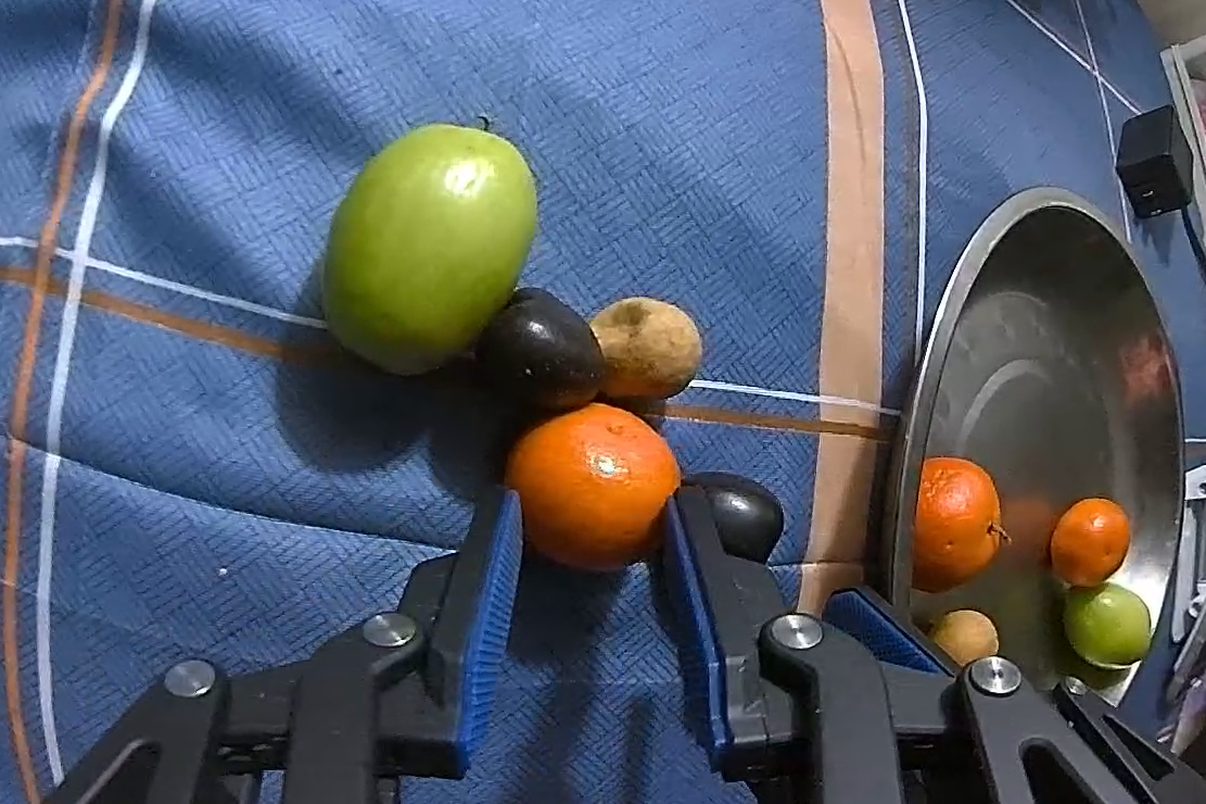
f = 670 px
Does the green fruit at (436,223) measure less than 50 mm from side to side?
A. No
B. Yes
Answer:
B
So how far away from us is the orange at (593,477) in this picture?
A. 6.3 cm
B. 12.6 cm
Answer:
B
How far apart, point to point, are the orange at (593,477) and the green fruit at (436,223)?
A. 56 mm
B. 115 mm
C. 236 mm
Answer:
A
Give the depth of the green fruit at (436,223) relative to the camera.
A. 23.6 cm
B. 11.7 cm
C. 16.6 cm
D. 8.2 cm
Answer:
B
